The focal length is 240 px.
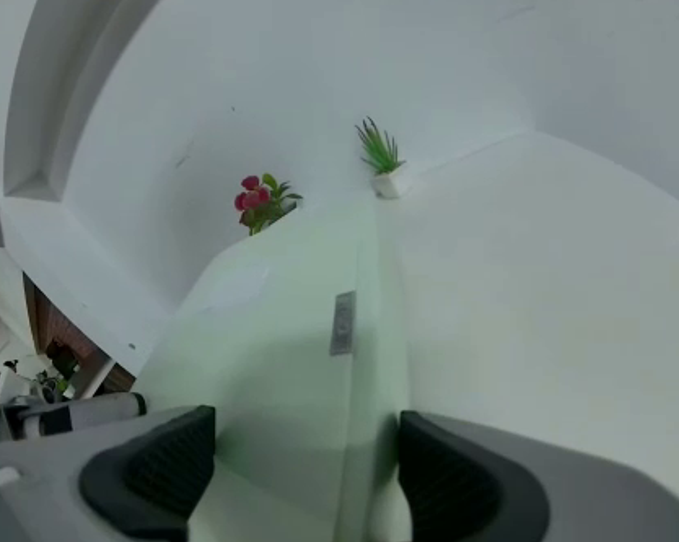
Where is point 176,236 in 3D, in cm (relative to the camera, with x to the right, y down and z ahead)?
(-44.4, -10.1, 58.7)

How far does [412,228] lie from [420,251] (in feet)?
0.172

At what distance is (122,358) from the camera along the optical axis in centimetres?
70.0

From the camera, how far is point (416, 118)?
0.375 m

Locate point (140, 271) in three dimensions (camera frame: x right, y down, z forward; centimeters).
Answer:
(-68.5, -1.0, 69.1)

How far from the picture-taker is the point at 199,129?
41.9cm

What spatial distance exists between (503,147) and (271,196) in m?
0.401

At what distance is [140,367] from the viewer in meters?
0.729

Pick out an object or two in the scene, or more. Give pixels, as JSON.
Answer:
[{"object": "board", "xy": [271, 381]}]

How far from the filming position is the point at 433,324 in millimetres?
207

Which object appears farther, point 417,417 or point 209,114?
point 209,114

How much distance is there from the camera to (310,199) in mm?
484

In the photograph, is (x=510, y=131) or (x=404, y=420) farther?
(x=510, y=131)

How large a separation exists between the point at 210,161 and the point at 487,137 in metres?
0.530

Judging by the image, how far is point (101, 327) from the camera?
616mm

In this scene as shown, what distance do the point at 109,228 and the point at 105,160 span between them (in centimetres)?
24.4

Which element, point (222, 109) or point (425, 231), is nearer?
point (425, 231)

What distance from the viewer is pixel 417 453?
0.069 m
